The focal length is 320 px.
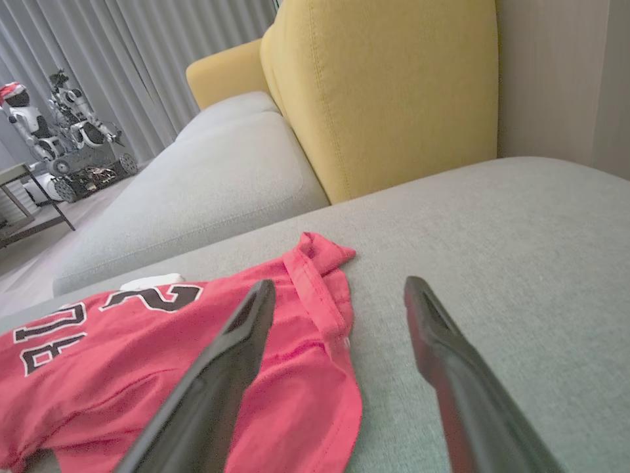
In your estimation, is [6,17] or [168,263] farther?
[6,17]

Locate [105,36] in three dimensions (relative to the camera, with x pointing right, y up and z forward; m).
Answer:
(-1.895, 1.808, 3.112)

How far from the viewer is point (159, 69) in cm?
328.5

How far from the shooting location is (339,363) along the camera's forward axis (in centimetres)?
17.9

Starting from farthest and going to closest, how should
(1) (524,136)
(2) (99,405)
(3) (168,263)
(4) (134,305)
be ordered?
(1) (524,136)
(3) (168,263)
(4) (134,305)
(2) (99,405)

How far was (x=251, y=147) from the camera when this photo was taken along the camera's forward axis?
911mm

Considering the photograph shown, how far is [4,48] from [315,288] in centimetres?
431.2

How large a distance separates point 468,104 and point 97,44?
3.76 m

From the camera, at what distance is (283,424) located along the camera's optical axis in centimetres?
16.3

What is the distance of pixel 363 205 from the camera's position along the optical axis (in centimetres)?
40.4

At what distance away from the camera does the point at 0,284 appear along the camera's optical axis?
1.71 metres

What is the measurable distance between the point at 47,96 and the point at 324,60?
12.856 ft

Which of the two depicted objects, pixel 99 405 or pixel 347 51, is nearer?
pixel 99 405

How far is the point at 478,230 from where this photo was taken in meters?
0.28

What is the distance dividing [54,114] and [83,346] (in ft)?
12.19

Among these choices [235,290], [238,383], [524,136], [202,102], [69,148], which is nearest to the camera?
[238,383]

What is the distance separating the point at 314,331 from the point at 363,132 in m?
0.39

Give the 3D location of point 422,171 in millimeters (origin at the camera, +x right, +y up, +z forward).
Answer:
(185, 111, 553)

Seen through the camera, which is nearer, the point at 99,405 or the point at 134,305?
the point at 99,405

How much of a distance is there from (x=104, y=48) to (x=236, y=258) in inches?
148.28

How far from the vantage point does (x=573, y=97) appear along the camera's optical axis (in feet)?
1.35

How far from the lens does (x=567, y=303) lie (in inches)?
7.58

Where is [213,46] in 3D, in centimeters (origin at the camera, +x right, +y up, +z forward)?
(-96.3, 180.5, 327.4)
